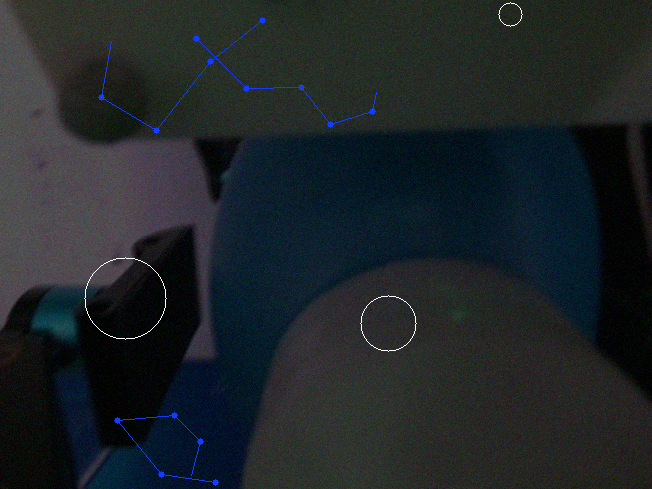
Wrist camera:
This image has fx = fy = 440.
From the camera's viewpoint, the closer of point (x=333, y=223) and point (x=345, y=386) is point (x=345, y=386).
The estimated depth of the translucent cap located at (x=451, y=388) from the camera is 5 cm.
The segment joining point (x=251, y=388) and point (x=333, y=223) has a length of 3 cm.
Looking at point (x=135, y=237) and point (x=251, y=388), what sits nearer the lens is point (x=251, y=388).
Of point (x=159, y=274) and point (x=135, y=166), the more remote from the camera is point (x=135, y=166).
